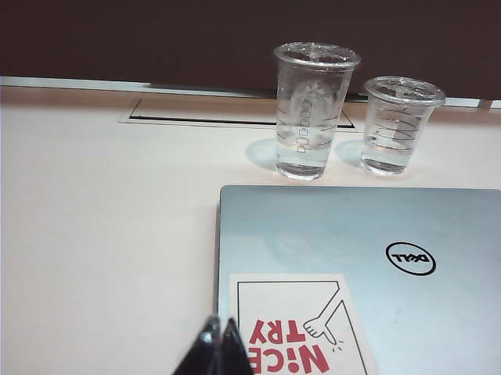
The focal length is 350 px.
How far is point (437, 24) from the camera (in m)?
0.636
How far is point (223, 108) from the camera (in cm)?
63.9
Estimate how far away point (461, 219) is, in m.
0.356
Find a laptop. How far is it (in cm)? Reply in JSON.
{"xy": [415, 253], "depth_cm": 30.8}
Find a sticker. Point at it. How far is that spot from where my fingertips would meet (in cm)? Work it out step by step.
Where the fingertips would meet: at (222, 330), depth ≈ 9.5 cm
Sticker: at (300, 327), depth ≈ 23.7 cm
Forward = object depth − fingertip depth = 23.7 − 9.5 = 14.2 cm
Right of the fingertips ≈ 3.8 cm
Down from the fingertips ≈ 5.5 cm
Distance = √(forward² + right² + down²) = √(14.2² + 3.8² + 5.5²) = 15.7 cm
